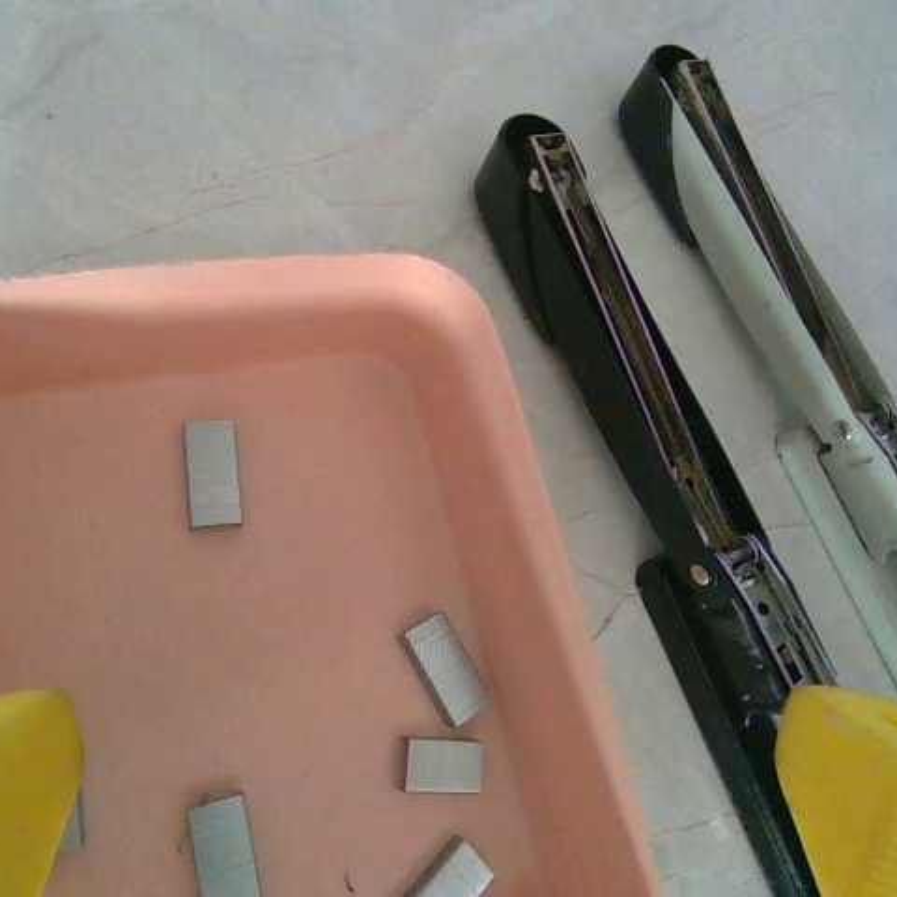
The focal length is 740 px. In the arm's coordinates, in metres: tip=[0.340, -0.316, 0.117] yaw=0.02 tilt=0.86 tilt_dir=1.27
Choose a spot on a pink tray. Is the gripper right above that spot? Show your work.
Pink tray: at (228, 658)
Where the gripper would land: (292, 722)
Offset right in the picture ≈ -0.016 m
Offset up in the picture ≈ 0.014 m
Picture right, in the arm's axes = (cos(yaw), sin(yaw)) = (cos(0.02), sin(0.02)) = (1.000, 0.020)
Picture up, in the arm's axes = (-sin(yaw), cos(yaw)) = (-0.020, 1.000)
Move = offset right × picture right + offset up × picture up = -0.016 × (1.000, 0.020) + 0.014 × (-0.020, 1.000) = (-0.016, 0.014) m
Target = tip + move = (0.340, -0.316) + (-0.016, 0.014) = (0.324, -0.302) m
Distance to move = √((-0.016)² + 0.014²) = 0.021 m
Lined up (within 0.02 m)? 0.021 ≥ 0.02, so no
